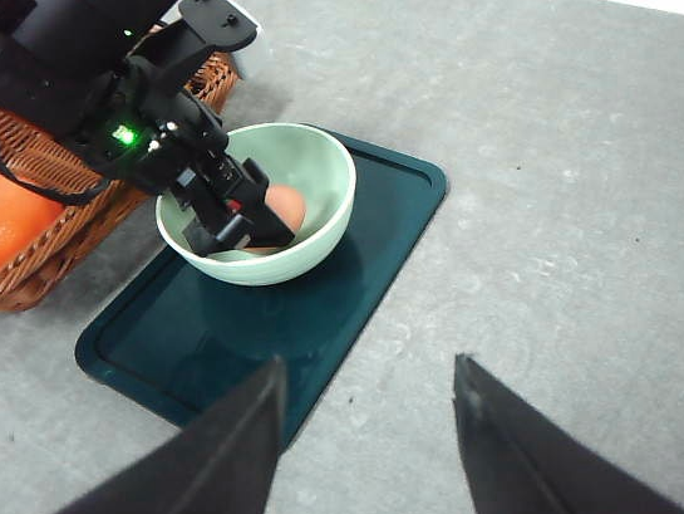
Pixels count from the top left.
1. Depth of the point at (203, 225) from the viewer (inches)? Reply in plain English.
The distance between the lens and the point at (203, 225) is 13.2 inches.
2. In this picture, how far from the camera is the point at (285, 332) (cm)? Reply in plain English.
The point at (285, 332) has a depth from the camera of 37.7 centimeters.
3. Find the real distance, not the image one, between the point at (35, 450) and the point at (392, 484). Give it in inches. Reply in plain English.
The point at (35, 450) and the point at (392, 484) are 8.3 inches apart.
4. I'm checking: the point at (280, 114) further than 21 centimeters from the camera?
yep
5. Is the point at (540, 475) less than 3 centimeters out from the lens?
nope
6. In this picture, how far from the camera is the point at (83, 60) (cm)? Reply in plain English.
In camera coordinates, the point at (83, 60) has a depth of 25.3 centimeters.
